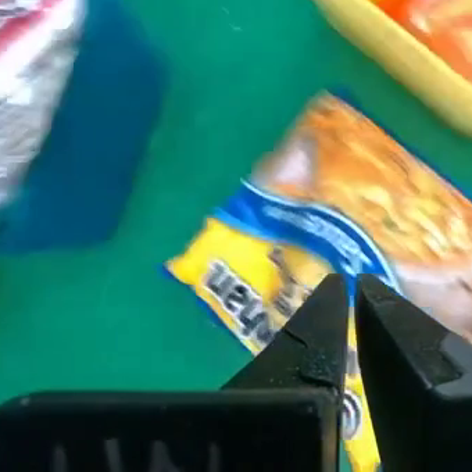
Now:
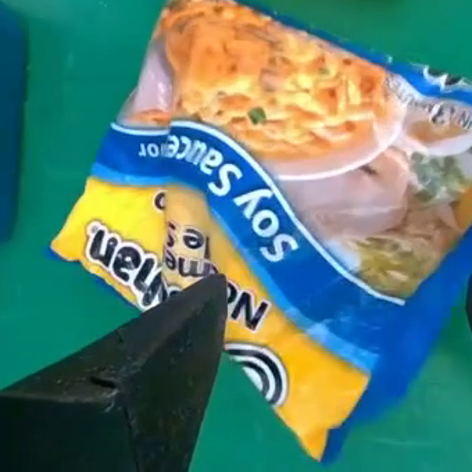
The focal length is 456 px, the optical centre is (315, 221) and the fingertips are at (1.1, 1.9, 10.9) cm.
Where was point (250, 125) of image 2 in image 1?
[383, 229]
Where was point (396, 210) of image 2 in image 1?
out of view
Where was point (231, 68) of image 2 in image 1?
[373, 181]
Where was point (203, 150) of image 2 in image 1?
[342, 237]
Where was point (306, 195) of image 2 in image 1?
[415, 291]
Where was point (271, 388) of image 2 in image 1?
[351, 426]
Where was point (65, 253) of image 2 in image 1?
[181, 276]
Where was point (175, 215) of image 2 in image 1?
[299, 274]
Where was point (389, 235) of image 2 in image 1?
[467, 333]
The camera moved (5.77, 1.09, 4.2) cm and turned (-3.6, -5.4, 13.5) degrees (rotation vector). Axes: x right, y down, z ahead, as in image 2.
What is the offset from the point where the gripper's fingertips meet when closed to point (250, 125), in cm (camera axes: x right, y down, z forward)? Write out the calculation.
Match in image 1: (383, 229)
Lens distortion: small
Corrected for the turn = (383, 229) rotated by (3.6, 5.4, -13.5) degrees = (424, 179)
Disparity in x = 424 - 250 = 174 px
Pixels from centre = 424 - 315 = 109 px
Depth = (focal length · move right - pixels from centre · move ahead) / disparity = (456 · 5.77 - 109 · 4.2) / 174 = (2631.12 - 457.8) / 174 = 2173.32 / 174 = 12.5 cm
Right of the camera = (x - centre x) · depth / focal length = (250 - 315) · 12.5 / 456 = -1.8 cm
Down from the camera = (y - centre y) · depth / focal length = (125 - 221) · 12.5 / 456 = -2.6 cm
Offset = (right, down, depth) - fingertips = (-1.8, -2.6, 12.5) - (1.1, 1.9, 10.9) = (-2.9, -4.5, 1.6) cm
Between the fingers? no
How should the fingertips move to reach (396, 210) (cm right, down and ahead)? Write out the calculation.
Match in image 1: out of view, so can't triangulate
Depth by eye ≈ 11.6 cm
Right of the camera = (x - centre x) · depth / focal length = (396 - 315) · 11.6 / 456 = 2.1 cm
Down from the camera = (y - centre y) · depth / focal length = (210 - 221) · 11.6 / 456 = -0.3 cm
Offset = (right, down, depth) - fingertips = (2.1, -0.3, 11.6) - (1.1, 1.9, 10.9) = (1.0, -2.2, 0.7) cm
Between the fingers? maybe
